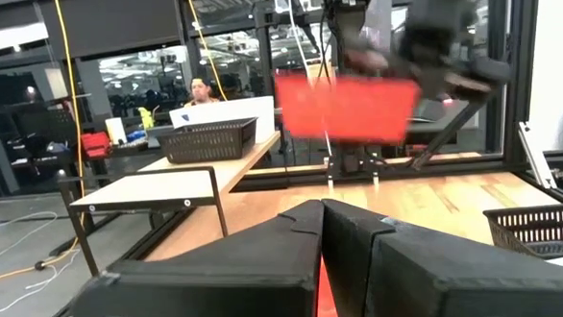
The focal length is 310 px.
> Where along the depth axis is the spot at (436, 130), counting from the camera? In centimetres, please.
92.6 cm
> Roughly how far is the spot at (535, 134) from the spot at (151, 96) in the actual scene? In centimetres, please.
305.3 cm
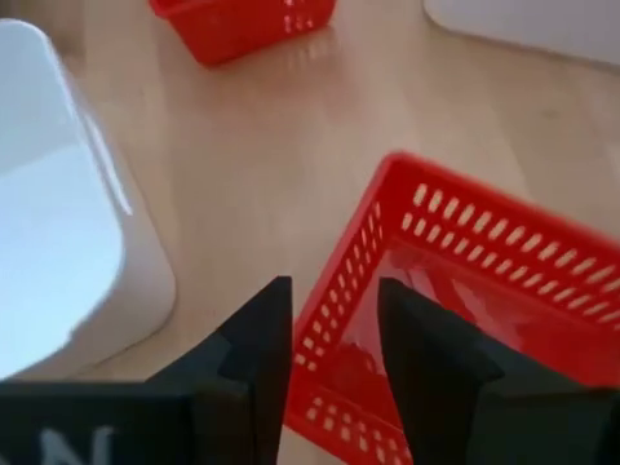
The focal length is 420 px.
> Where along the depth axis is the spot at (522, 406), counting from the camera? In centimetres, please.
5.2 cm
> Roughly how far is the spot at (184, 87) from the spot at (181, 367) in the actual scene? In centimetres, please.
23.7 cm
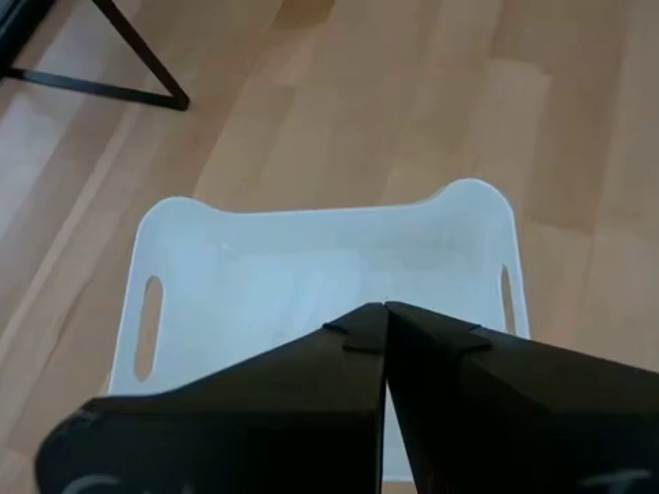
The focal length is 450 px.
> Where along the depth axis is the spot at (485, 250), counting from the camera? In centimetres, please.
30.4 cm
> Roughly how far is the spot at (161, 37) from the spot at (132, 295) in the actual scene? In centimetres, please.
26.5 cm
